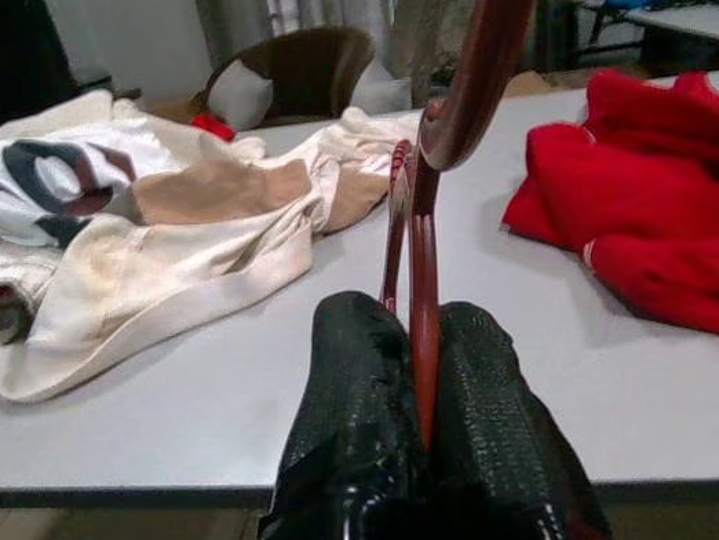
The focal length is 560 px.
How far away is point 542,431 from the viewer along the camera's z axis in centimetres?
6.2

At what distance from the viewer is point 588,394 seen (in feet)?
0.93

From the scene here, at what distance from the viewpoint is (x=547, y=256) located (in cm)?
41.2

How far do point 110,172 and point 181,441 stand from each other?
0.26m

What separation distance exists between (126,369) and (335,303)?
0.32 meters

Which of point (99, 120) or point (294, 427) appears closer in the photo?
point (294, 427)

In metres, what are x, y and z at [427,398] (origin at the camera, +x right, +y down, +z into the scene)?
(0.009, 0.016, 0.072)

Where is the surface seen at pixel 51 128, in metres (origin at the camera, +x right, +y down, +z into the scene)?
(-0.314, -0.144, 0.578)

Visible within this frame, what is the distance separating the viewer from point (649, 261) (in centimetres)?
33.3

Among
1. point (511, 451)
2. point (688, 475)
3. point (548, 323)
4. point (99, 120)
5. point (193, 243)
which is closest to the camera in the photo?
point (511, 451)

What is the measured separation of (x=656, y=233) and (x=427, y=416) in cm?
34.8

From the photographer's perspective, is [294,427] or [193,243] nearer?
[294,427]

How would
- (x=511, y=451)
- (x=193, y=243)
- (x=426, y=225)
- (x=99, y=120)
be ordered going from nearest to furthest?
(x=511, y=451) → (x=426, y=225) → (x=193, y=243) → (x=99, y=120)

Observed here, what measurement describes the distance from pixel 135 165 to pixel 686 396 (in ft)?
1.48

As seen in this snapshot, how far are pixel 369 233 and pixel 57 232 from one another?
0.24m

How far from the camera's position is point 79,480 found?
287 millimetres

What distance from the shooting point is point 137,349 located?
378 millimetres

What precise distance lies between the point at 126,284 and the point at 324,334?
34.7 centimetres

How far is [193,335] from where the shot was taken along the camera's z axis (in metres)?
0.39

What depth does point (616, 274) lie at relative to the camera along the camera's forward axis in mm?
346

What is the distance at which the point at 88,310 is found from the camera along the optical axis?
0.37 m

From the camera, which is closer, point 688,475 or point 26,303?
point 688,475

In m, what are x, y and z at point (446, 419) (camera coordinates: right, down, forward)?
(0.010, 0.018, 0.067)
